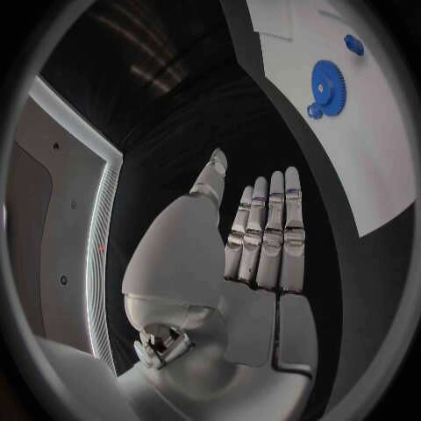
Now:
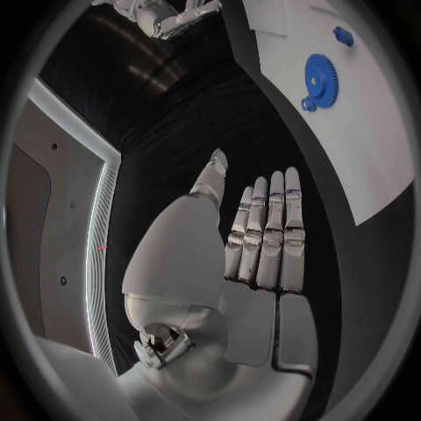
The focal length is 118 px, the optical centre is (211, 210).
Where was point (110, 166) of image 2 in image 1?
[111, 166]
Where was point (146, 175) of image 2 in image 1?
[148, 176]
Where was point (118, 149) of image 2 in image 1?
[120, 149]
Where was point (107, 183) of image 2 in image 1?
[109, 182]
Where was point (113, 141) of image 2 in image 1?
[115, 141]
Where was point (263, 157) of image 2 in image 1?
[265, 160]
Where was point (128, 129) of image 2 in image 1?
[130, 129]
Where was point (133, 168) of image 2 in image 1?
[135, 169]
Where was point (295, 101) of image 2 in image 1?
[299, 106]
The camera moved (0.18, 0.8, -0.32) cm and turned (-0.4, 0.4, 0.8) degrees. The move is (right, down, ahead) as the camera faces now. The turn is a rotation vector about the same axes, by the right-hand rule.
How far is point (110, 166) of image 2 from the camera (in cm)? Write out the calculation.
Match in image 1: (111, 166)
Lens distortion: too large to triangulate
Estimated depth ≈ 125.0 cm
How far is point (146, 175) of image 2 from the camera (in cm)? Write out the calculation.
Match in image 1: (148, 176)
Lens distortion: too large to triangulate
Estimated depth ≈ 105.2 cm
